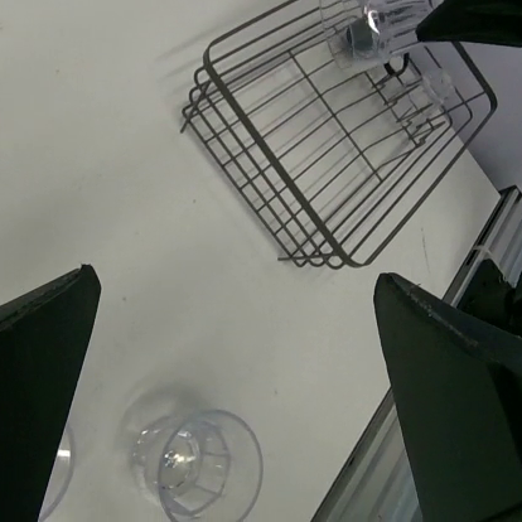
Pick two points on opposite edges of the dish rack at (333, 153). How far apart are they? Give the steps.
Actual span ≈ 35.9 cm
Edges: (226, 33), (425, 197)
Span in pixels = sqrt((425 - 226)^2 + (197 - 33)^2) = 258 px
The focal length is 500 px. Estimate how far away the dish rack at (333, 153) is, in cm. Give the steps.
Distance from the camera = focal length * actual span / span in pixels = 500 * 35.9 / 258 = 69.6 cm
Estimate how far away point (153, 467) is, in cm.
41.4
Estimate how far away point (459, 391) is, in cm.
9.0
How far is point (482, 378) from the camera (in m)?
0.081
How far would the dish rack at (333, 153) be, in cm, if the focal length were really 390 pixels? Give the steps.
Distance from the camera = focal length * actual span / span in pixels = 390 * 35.9 / 258 = 54.3 cm
